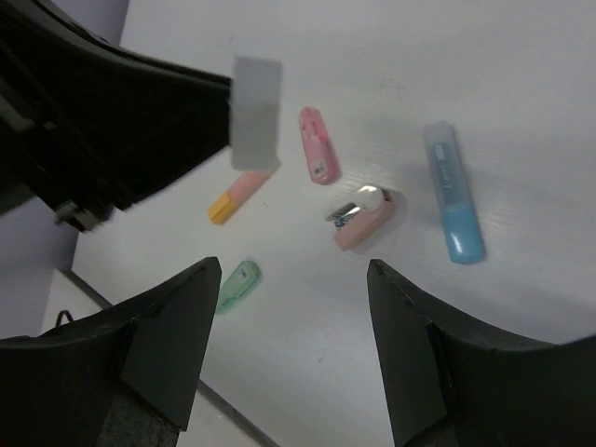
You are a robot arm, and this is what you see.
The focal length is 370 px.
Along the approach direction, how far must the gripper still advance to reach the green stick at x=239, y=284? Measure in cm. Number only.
13.1
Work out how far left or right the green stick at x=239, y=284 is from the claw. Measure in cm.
left 7.1
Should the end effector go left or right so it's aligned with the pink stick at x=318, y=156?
right
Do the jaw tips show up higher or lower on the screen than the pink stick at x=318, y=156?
lower
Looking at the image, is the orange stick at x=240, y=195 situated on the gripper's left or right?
left
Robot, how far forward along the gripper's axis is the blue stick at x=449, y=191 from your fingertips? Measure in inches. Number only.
4.9
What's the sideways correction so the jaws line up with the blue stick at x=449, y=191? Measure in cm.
right 11.9
